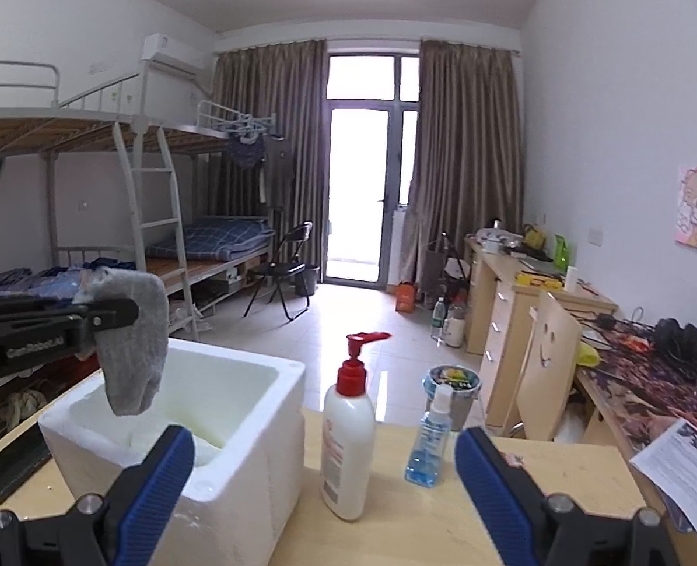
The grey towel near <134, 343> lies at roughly 0.212 meters from the camera.
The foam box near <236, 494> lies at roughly 0.176 meters from the camera.
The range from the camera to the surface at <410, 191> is 3.461 meters.
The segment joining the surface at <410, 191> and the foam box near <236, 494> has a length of 3.515 meters.
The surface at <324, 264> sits 3.847 meters from the camera.
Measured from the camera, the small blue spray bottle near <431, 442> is 0.351 meters away.
